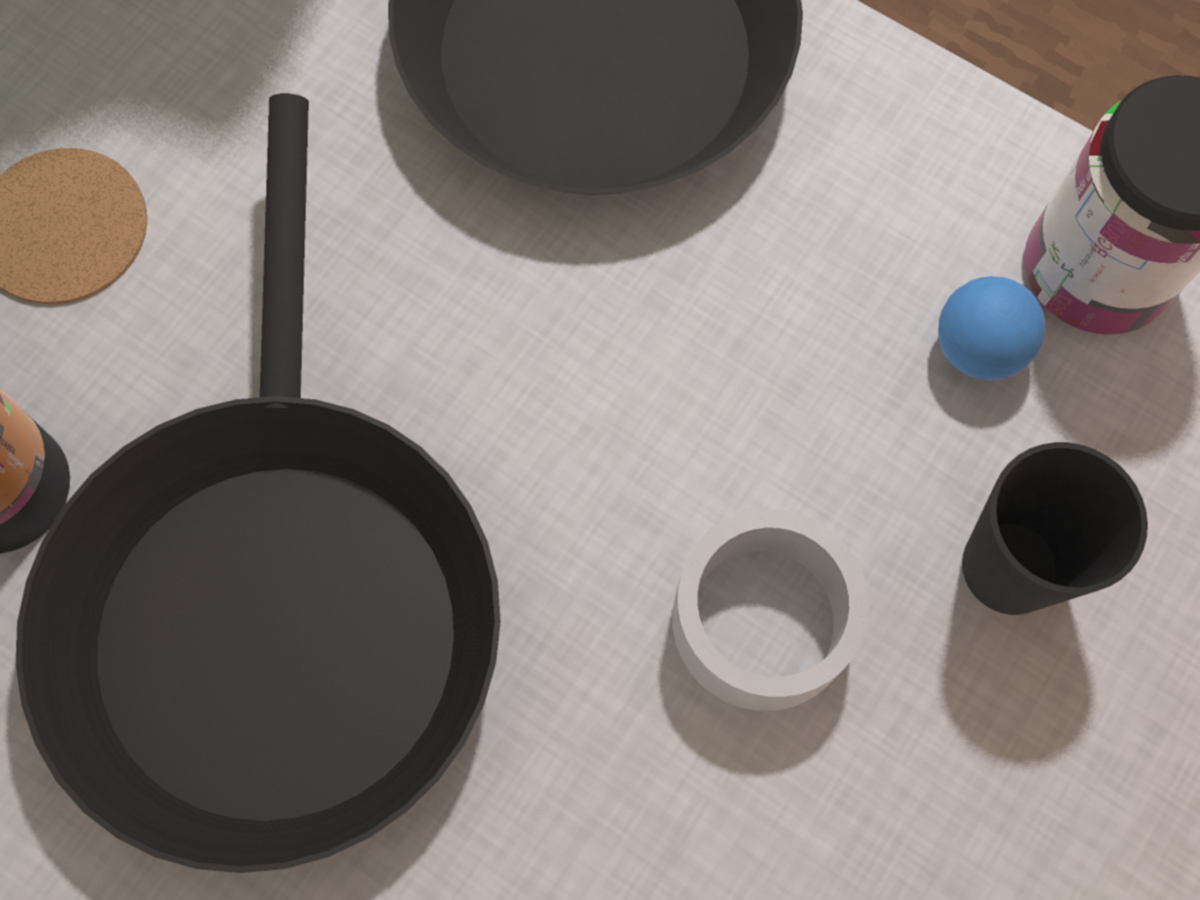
Depth check: is the coaster near 67,225 in front of the spot at 855,640 from the camera's point of view? Format: JSON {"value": false}
In this photo, does the pan near 259,609 lie less than 2 m from the point the shot was taken from? Format: JSON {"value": true}
Which is nearer to the camera, would you say: the spot at 807,782 or the spot at 817,123? Format: JSON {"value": "spot at 807,782"}
If you measured straight from the pan near 259,609 to the coaster near 67,225 with a ruler, what would you get (m)? Format: JSON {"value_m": 0.258}
Report the depth value at the cup near 1054,529. Use m. Format: JSON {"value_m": 0.762}
How far does the camera sit from the ball near 991,328 (m)? Format: JSON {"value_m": 0.762}
How far does the camera sit from the spot at 104,882 (m)? Format: JSON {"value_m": 0.720}
